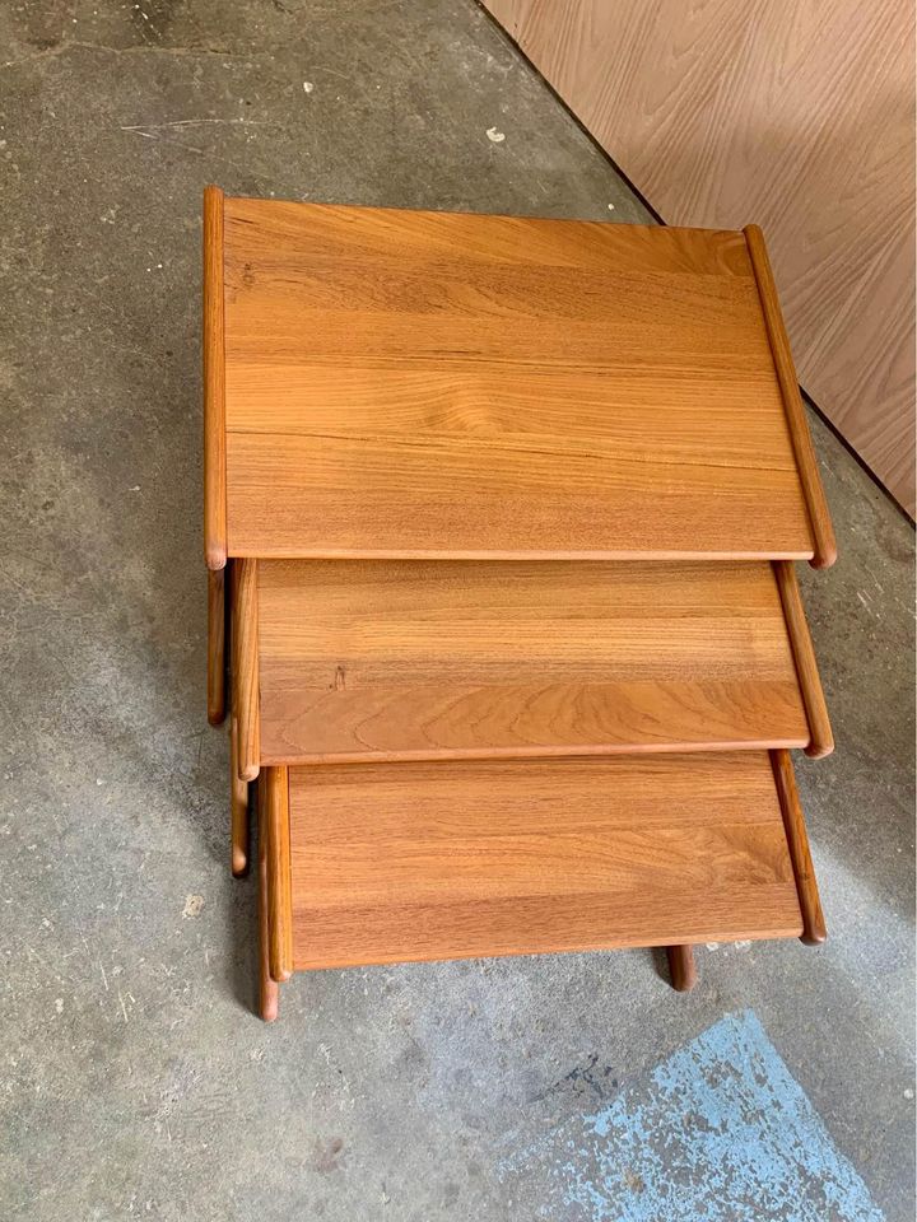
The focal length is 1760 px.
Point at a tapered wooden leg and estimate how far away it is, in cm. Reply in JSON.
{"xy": [264, 932], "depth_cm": 178.8}
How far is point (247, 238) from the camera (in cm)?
164.7
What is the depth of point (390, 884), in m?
1.604
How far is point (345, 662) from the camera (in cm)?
158.9
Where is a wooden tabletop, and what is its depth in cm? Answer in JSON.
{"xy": [496, 392], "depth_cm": 163.3}
